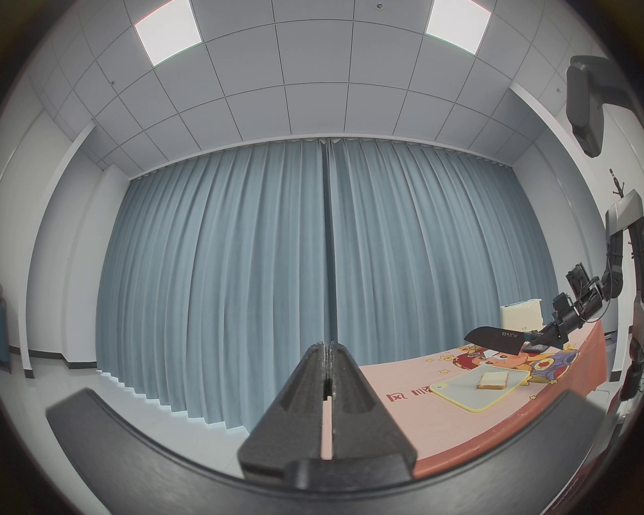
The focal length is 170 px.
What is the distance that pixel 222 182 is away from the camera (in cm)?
165.1

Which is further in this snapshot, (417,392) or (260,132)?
(260,132)

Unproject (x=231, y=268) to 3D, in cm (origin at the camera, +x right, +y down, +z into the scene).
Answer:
(-74.9, 10.1, 136.0)

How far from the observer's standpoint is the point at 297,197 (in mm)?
1546

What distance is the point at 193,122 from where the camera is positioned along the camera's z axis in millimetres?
1382

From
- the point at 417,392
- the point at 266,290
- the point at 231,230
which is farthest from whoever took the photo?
the point at 231,230

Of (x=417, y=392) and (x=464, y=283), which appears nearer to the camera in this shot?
(x=417, y=392)

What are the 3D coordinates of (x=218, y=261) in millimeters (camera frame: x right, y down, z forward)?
(-883, 43, 1374)

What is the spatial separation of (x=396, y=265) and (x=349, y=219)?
0.55 meters

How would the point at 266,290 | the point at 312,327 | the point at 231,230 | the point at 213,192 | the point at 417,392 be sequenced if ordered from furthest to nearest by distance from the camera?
the point at 213,192
the point at 231,230
the point at 266,290
the point at 312,327
the point at 417,392

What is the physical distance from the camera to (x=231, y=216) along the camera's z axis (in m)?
1.50

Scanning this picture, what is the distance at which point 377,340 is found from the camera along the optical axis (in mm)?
1187

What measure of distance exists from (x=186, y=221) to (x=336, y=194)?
1.54 meters

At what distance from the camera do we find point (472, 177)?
5.469ft

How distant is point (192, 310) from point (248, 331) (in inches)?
21.83

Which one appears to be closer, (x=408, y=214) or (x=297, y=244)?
(x=297, y=244)

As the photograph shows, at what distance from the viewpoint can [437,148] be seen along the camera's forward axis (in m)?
1.81

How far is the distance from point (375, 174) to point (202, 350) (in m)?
2.27

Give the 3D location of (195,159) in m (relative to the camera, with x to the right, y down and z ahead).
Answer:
(-1.665, -1.291, 1.799)

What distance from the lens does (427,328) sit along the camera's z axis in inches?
46.37

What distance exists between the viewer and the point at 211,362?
111.4 cm

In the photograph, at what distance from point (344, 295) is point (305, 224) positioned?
0.66m

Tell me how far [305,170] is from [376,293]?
1.35 m
